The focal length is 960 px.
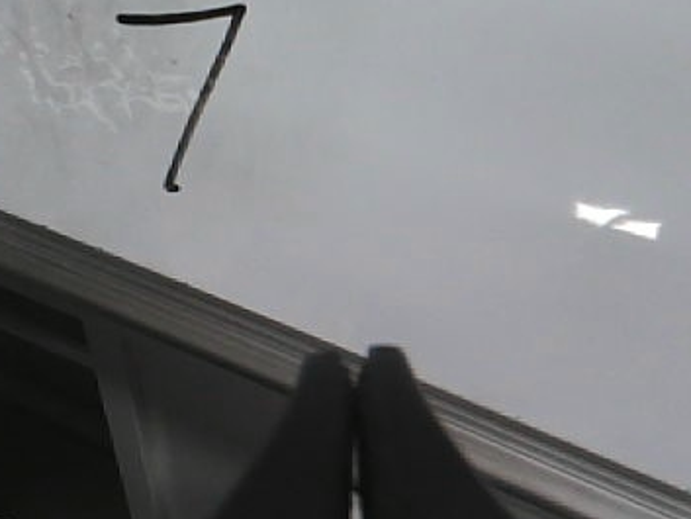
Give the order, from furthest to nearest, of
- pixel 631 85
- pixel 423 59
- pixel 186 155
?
pixel 186 155
pixel 423 59
pixel 631 85

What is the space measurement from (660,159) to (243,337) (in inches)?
5.43

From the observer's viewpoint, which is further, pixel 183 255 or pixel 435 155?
pixel 183 255

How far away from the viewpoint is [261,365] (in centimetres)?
30.5

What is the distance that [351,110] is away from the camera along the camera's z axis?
0.291 meters

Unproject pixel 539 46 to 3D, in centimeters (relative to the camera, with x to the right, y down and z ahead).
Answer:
(5.5, -6.1, 26.9)

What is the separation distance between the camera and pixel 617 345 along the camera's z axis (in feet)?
0.884

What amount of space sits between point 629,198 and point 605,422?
0.204ft

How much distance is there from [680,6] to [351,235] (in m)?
0.115

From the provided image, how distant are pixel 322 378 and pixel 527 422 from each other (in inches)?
7.36

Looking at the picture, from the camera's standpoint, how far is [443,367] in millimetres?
288

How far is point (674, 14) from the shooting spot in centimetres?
25.5

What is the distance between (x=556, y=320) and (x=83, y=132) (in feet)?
0.556

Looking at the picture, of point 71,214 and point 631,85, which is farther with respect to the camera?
point 71,214

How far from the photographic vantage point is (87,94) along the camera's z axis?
32.5cm

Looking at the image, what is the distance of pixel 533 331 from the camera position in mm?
277

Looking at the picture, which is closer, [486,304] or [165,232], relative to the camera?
[486,304]

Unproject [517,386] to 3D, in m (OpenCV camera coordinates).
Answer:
(0.050, 0.036, 0.281)

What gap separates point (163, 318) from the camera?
12.47 inches

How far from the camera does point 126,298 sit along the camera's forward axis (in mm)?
321

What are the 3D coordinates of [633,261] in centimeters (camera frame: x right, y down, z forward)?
(7.9, 0.0, 26.6)

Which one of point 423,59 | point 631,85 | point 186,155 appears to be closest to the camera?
point 631,85

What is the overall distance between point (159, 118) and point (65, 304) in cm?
7.3
